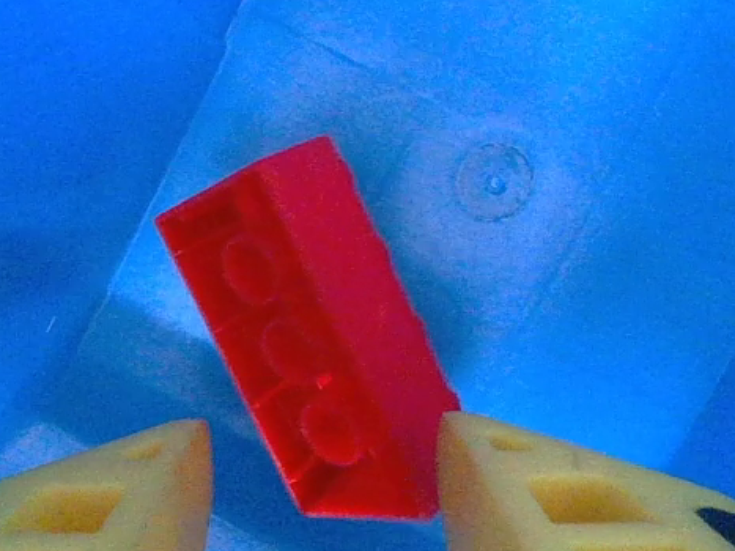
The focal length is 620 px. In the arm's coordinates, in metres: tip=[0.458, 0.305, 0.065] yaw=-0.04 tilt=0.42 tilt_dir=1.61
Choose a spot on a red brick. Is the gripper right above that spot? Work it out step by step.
Red brick: pixel (309, 331)
Going straight down, the gripper lands at: (327, 423)
Offset right in the image ≈ -0.003 m
Offset up in the image ≈ 0.015 m
Image right, in the arm's axes = (cos(yaw), sin(yaw)) = (cos(-0.04), sin(-0.04)) = (0.999, -0.040)
Image up, in the arm's axes = (-sin(yaw), cos(yaw)) = (0.040, 0.999)
Move = offset right * image right + offset up * image up = -0.003 * (0.999, -0.040) + 0.015 * (0.040, 0.999) = (-0.002, 0.015) m
Target = tip + move = (0.458, 0.305) + (-0.002, 0.015) = (0.456, 0.320) m
Distance to move = sqrt((-0.002)^2 + 0.015^2) = 0.015 m
Lined up (within 0.02 m)? 0.015 < 0.02, so yes
